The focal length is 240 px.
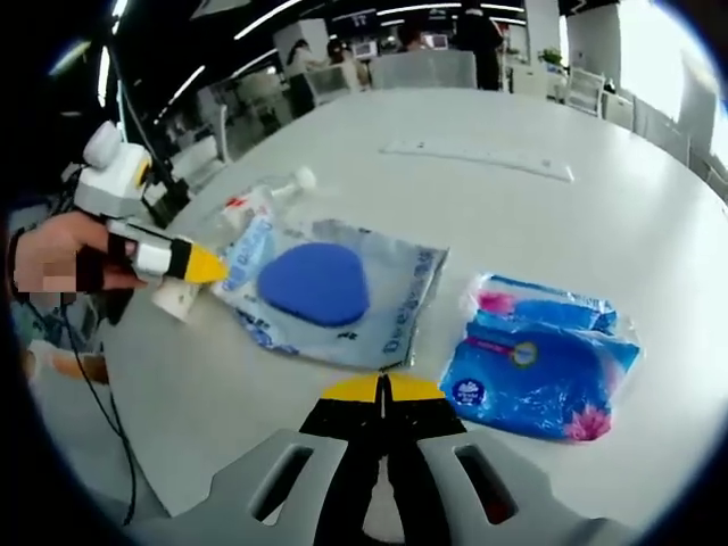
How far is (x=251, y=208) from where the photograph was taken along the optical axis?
0.23m

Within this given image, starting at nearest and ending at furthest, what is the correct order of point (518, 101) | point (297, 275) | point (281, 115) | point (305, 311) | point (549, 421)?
point (549, 421)
point (305, 311)
point (297, 275)
point (518, 101)
point (281, 115)

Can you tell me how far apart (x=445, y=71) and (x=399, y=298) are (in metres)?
0.94

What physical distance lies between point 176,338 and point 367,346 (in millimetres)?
227

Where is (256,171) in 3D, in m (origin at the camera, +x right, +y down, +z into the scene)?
(-0.246, -0.200, 0.432)

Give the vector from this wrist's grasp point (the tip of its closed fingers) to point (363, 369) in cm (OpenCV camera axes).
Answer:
(-1.9, 1.2, 2.1)

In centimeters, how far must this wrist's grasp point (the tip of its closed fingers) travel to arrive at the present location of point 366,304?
5.5

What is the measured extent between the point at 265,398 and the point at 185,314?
15.2 centimetres

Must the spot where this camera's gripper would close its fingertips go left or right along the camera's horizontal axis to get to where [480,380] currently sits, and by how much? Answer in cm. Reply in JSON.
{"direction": "right", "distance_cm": 5.3}

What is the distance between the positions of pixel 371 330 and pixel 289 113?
13.732 ft

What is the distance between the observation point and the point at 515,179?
0.25 meters

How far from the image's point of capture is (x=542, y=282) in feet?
0.52

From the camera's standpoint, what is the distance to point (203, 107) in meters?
2.71

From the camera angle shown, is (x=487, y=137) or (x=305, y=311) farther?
(x=487, y=137)

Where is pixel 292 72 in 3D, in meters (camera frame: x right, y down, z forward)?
(-1.109, -2.642, 2.332)

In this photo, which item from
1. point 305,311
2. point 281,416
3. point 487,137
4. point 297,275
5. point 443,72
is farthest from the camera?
point 443,72

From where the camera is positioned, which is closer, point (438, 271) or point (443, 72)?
point (438, 271)

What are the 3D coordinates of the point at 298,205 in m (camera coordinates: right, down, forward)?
(-0.099, -0.080, 0.295)

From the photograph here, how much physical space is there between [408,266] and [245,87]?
4.77 meters

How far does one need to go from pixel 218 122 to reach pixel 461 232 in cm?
154.2

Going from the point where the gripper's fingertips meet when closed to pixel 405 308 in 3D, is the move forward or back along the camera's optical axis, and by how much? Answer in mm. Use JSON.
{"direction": "forward", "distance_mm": 33}

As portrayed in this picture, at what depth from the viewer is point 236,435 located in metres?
0.13

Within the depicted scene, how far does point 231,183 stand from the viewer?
431 millimetres

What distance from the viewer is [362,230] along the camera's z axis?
0.22 metres

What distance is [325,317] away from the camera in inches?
6.67

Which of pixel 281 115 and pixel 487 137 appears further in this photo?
pixel 281 115

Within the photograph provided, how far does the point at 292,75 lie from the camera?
2363mm
